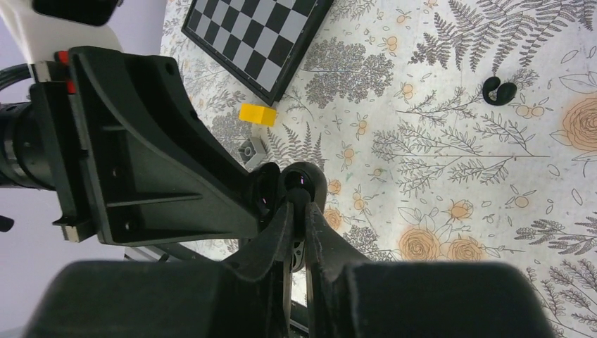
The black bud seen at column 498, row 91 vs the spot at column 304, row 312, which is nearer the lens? the black bud seen at column 498, row 91
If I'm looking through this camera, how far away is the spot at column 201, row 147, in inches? 7.2 inches
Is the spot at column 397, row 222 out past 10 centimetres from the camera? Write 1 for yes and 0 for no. 1
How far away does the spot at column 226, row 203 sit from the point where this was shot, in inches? 6.2 inches
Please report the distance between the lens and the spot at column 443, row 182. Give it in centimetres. 29.1 centimetres
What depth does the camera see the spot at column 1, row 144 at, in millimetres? 168 millimetres
